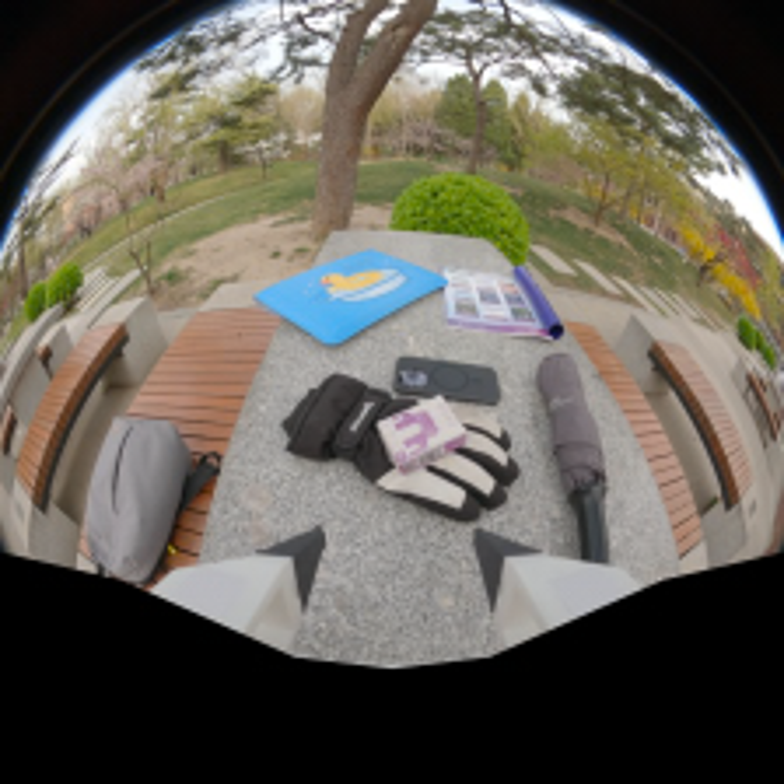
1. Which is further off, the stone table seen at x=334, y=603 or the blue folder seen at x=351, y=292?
blue folder
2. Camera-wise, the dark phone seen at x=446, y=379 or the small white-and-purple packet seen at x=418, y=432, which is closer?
small white-and-purple packet
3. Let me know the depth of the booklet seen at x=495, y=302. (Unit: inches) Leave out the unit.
23.6
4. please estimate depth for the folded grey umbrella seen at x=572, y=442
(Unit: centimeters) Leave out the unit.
29.9
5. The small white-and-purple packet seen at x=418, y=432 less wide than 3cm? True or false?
false
